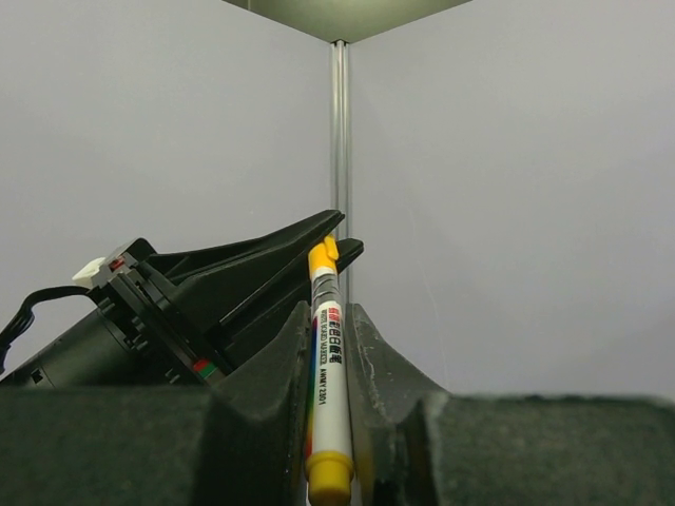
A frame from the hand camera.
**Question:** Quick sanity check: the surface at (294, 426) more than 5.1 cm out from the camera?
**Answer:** yep

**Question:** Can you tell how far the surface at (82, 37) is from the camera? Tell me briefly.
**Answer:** Close to 62.0 cm.

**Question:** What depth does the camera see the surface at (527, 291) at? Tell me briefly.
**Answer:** Somewhere near 69.9 cm.

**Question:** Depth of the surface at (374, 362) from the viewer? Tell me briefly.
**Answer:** About 9.6 cm.

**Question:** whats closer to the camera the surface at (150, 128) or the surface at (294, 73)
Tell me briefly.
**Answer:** It's the surface at (150, 128).

